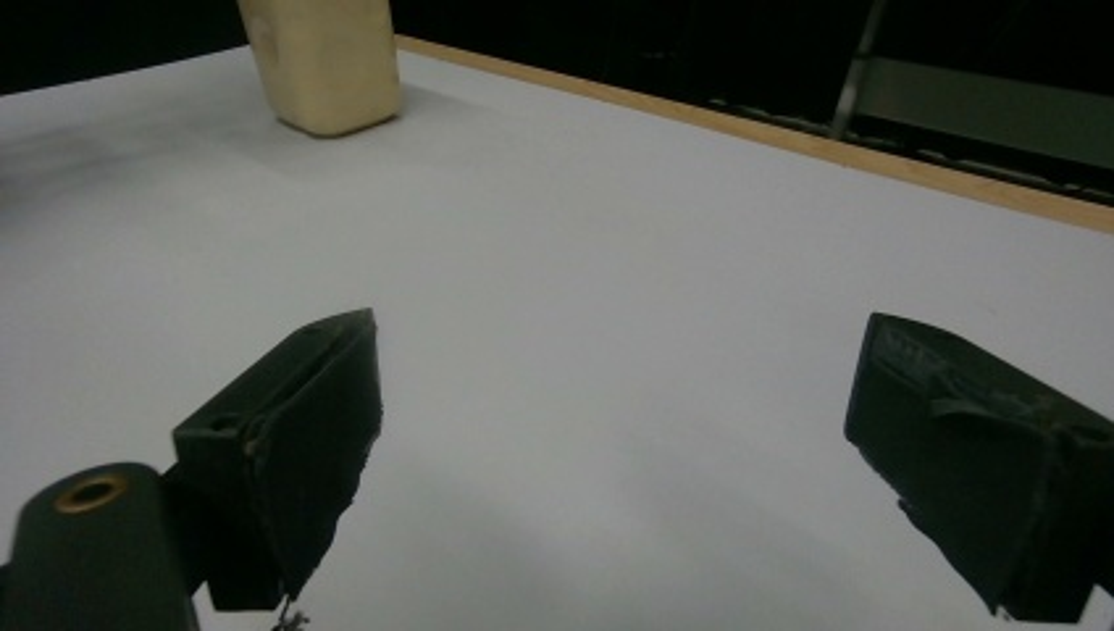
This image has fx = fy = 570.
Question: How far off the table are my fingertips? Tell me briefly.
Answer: I'd estimate 94 mm.

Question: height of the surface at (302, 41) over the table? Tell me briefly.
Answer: Its height is 69 mm.

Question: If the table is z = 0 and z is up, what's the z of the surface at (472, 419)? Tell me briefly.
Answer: It's 0 mm up.

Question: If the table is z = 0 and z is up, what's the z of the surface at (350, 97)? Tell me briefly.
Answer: Its height is 28 mm.

